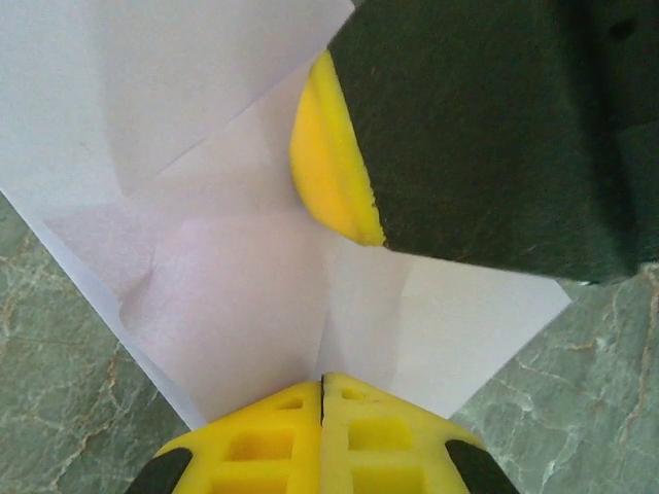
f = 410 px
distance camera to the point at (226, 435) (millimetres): 66
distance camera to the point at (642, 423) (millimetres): 134
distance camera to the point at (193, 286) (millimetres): 92
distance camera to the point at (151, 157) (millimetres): 93
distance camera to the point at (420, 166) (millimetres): 62
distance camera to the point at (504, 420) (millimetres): 118
